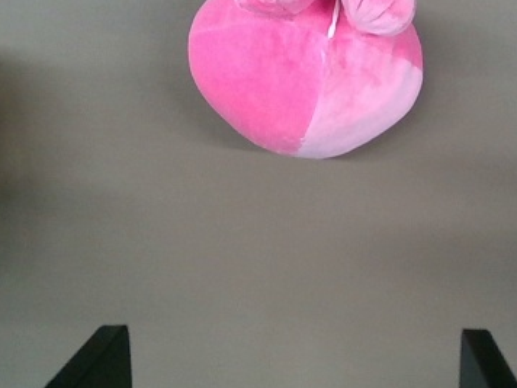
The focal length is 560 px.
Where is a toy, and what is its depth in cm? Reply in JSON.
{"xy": [304, 50], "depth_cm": 37.3}
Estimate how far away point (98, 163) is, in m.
0.533
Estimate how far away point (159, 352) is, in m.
0.578
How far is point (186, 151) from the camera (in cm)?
53.3
